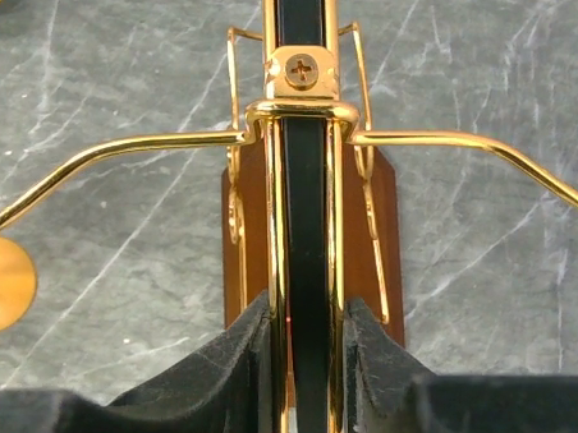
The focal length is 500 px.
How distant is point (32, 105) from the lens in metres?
0.42

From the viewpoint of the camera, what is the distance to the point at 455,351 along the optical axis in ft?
1.29

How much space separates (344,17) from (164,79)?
16.2 centimetres

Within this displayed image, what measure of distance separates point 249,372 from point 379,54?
1.271ft

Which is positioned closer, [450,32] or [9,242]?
[9,242]

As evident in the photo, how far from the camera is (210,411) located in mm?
69

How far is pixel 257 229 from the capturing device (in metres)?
0.39

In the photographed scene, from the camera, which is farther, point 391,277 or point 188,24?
point 188,24

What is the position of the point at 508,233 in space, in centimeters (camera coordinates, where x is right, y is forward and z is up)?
(18.6, 41.1, -1.4)

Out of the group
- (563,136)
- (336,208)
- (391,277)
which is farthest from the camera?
(563,136)

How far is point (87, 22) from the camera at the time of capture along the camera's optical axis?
43.5 cm

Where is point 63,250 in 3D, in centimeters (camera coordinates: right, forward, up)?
(-17.4, 40.3, -2.7)

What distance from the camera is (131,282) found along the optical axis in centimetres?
39.9

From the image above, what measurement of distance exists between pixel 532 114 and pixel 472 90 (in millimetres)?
58

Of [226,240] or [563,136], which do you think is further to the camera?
[563,136]

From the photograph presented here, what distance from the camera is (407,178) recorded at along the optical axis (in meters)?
0.42

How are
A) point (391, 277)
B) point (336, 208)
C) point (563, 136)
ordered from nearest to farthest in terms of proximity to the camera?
point (336, 208)
point (391, 277)
point (563, 136)

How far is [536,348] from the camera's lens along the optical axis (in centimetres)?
39.5

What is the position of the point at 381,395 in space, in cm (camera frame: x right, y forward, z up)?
(1.4, 7.2, -2.6)

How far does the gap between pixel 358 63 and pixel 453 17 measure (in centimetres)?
10.0

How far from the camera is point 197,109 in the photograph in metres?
0.42

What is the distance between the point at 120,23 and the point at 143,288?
21.9cm

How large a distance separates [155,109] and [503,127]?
0.29 m
